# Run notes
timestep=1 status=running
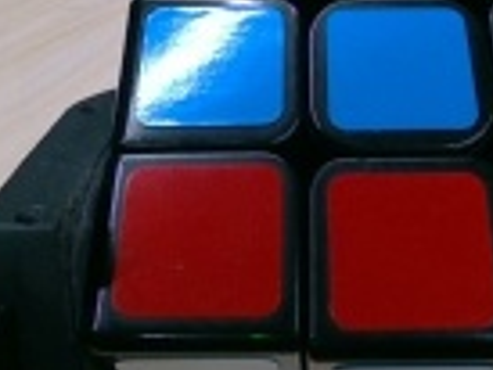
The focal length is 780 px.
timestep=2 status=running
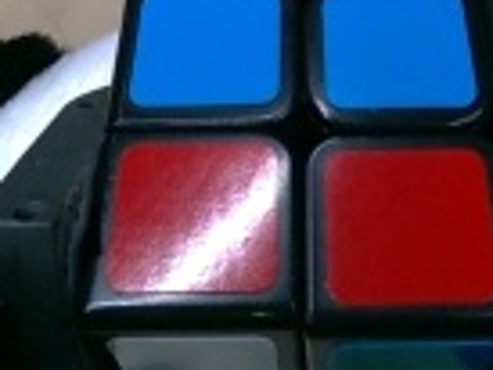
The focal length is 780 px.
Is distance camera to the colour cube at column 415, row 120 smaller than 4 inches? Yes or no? yes
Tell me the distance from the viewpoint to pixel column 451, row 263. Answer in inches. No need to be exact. 3 inches
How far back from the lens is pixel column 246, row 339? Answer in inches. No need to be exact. 3 inches
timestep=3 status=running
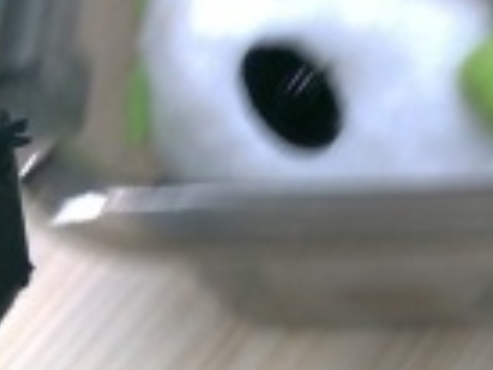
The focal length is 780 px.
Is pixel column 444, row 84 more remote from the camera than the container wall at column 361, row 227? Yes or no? yes
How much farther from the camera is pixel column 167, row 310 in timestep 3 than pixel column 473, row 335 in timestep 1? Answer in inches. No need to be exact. 8 inches
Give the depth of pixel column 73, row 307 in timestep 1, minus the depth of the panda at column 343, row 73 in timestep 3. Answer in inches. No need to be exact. -4 inches
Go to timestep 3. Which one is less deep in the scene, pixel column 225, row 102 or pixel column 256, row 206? pixel column 256, row 206
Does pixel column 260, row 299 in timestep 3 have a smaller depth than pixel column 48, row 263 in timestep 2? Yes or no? no
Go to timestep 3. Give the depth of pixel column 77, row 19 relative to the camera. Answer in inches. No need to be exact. 7 inches
